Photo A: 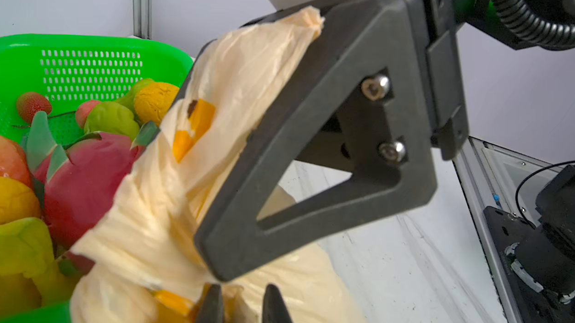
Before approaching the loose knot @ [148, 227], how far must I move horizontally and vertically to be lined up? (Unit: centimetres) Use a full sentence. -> In the plane at right angles to the fingers, the tool must move to align with the loose knot @ [148, 227] by 2.6 cm to the left and 2.8 cm up.
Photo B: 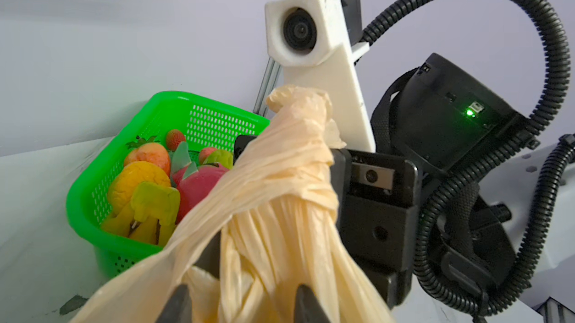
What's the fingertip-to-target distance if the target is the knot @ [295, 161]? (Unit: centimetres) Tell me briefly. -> Distance from the fingertips to the knot @ [295, 161]: 4.4 cm.
